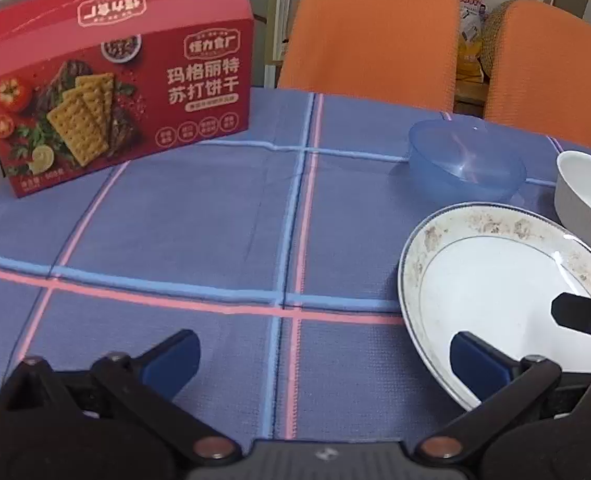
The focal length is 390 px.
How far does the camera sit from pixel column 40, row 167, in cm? About 26.5 centimeters from the camera.
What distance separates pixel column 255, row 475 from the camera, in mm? 53 millimeters, roughly.
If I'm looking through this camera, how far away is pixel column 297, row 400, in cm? The camera is 18.0 centimeters from pixel column 297, row 400.
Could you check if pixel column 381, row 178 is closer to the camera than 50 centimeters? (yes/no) Yes.
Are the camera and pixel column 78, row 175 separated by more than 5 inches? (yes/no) Yes.
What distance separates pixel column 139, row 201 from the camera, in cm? Close to 27.5 centimeters.
